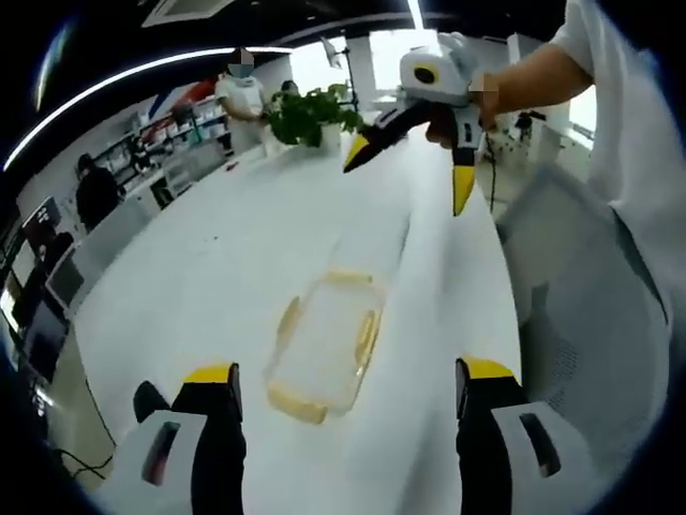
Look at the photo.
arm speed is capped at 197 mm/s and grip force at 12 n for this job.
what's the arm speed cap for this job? the arm speed is capped at 197 mm/s.
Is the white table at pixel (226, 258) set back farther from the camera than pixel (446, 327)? yes
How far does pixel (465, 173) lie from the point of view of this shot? 7.3in
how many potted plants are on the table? just one
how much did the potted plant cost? can't tell from a photo
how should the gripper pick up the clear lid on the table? gently, by its opposite edges
